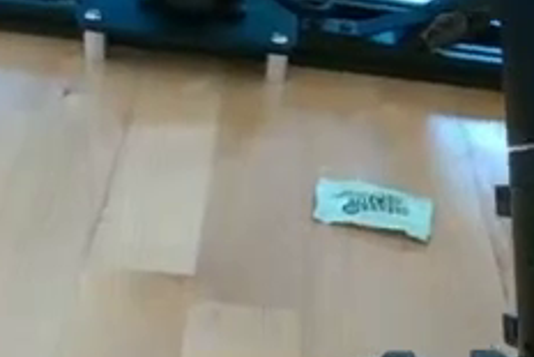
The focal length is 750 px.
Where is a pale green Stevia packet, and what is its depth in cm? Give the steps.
Position in the image: (360, 203)
Endpoints: (317, 197), (432, 219)
Apparent size = √((432 − 317)² + (219 − 197)²) = 117 px
Real size ≈ 5.9 cm
Depth = focal length × real size ÷ apparent size = 750 × 5.9 ÷ 117 = 37.8 cm
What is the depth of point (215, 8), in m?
0.444
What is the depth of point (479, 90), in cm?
48.6
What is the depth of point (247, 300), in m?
0.318
